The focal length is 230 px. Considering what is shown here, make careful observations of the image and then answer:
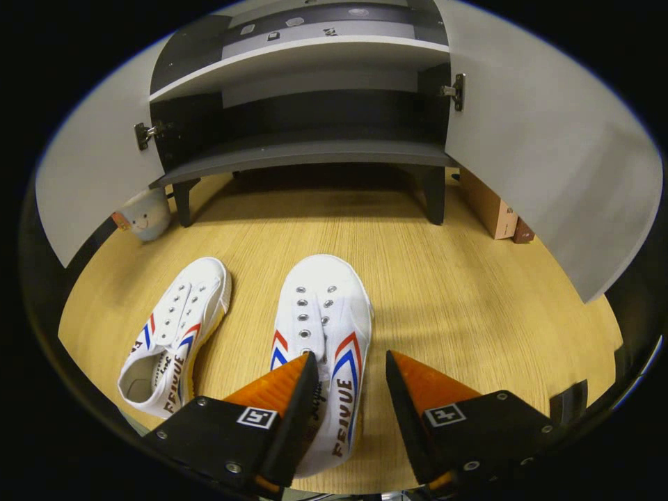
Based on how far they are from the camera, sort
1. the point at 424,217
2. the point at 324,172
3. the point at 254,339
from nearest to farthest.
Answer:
the point at 254,339
the point at 424,217
the point at 324,172

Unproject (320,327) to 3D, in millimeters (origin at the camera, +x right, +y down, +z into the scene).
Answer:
(-12, 70, 170)

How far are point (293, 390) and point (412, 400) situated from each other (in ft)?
0.20

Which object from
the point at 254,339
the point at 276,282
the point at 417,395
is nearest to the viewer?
the point at 417,395

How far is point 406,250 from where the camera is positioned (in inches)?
11.29

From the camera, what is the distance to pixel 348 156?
0.866 ft

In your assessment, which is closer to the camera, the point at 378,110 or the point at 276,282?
the point at 276,282

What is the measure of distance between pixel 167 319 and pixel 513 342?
377 mm

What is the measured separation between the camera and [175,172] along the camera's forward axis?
0.32 m

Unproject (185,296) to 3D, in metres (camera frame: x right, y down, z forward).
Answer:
(-0.166, 0.056, 0.203)

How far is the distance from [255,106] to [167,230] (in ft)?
1.29

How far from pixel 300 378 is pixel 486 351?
0.19m

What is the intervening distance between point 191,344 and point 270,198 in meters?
0.34

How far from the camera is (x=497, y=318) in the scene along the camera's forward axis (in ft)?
0.63

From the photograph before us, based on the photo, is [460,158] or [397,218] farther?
[397,218]

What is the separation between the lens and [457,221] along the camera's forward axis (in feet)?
1.08

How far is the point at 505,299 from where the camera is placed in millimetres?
208

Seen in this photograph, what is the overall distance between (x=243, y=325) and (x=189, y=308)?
6.4 cm

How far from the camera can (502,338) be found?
0.562 ft

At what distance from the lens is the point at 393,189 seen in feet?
1.36

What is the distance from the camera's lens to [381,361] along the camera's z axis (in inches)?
7.05

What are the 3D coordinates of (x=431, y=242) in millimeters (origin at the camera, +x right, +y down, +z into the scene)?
(138, -13, 294)
